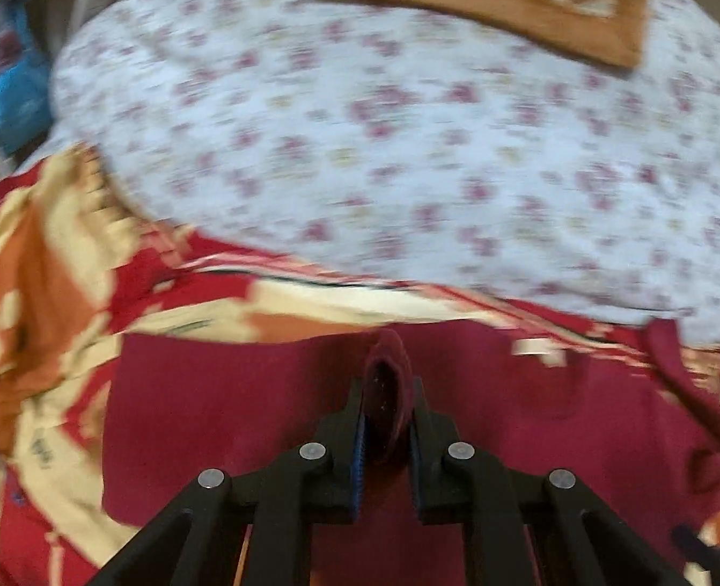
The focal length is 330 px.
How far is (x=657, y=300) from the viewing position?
290 mm

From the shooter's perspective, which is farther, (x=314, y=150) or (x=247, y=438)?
(x=314, y=150)

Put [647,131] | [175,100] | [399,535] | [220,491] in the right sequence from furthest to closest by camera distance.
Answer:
[175,100] > [647,131] > [399,535] > [220,491]

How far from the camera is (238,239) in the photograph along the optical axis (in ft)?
1.213

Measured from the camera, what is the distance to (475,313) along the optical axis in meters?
0.327

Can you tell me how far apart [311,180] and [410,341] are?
0.194m

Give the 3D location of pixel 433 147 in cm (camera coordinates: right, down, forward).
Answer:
(7.2, -14.8, 30.7)

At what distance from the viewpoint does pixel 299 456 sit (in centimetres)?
6.7

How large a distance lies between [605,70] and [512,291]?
0.301 m

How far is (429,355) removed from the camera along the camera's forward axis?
0.264 meters

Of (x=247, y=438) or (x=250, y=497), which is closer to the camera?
(x=250, y=497)

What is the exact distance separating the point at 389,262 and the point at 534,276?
0.525 feet

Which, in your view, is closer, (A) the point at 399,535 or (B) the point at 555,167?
(A) the point at 399,535

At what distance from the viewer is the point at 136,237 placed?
34.4 cm

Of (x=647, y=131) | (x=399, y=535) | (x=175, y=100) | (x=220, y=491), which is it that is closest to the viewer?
(x=220, y=491)

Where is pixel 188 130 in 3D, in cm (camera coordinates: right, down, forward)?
(-21.6, -20.1, 33.4)

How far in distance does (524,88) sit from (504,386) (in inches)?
12.34

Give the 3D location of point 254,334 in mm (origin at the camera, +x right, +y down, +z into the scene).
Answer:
(-97, 38, 291)

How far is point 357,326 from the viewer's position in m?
0.312

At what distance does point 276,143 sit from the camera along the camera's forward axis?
0.328 metres

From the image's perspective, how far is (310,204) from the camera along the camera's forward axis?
1.109ft

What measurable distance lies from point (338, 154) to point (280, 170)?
0.214ft
